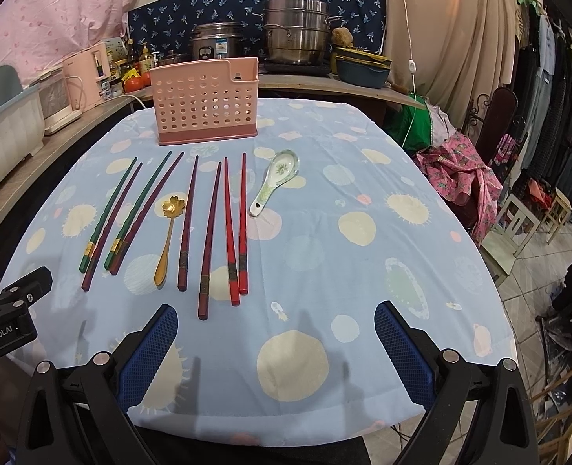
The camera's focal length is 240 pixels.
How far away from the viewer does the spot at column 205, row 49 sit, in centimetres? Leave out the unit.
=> 80.9
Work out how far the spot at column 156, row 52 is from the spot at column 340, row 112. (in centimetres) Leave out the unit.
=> 115.9
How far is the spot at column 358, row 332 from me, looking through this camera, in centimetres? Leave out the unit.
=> 18.0
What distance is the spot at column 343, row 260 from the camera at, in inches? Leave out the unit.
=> 9.1
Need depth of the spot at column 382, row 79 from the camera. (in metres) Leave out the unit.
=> 0.787
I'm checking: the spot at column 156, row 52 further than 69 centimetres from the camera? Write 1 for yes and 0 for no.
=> 1
